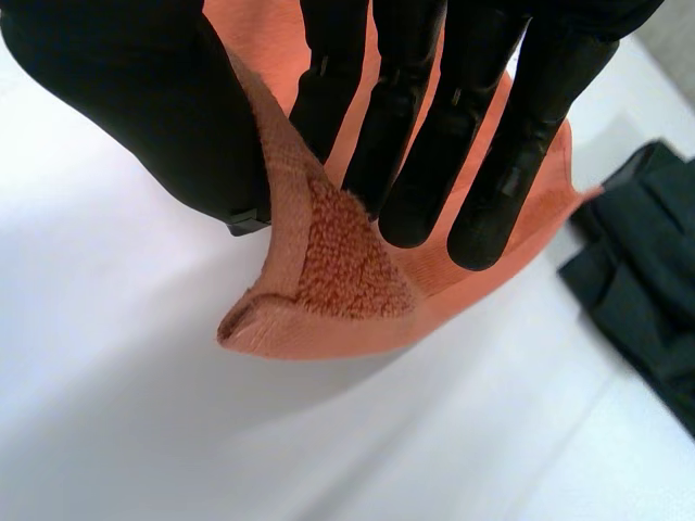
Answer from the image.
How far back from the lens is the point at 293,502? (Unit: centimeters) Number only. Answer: 20
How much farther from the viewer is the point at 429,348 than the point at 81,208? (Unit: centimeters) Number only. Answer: 5
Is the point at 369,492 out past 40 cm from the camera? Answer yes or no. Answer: no
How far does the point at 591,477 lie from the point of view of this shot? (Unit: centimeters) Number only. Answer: 27
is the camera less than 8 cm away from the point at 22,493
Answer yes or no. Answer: no
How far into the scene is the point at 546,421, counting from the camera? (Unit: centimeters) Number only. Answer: 27
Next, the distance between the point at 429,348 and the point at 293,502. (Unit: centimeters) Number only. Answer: 11
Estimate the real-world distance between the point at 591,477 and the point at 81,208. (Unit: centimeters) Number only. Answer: 34
